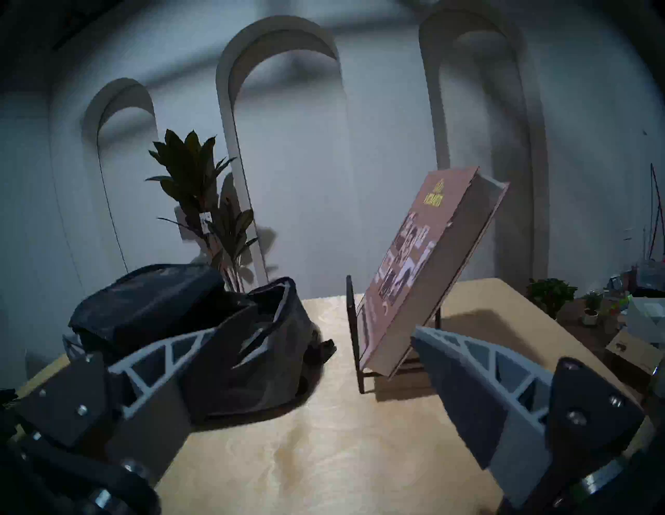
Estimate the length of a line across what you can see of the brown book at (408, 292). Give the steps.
True size ~ 26.2 cm
Endpoints: (369, 367), (475, 167)
Size in pixels = sqrt((475 - 369)**2 + (367 - 167)**2) = 226 px
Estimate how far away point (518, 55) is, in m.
1.381
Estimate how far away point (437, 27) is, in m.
1.437
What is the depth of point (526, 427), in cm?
5.1
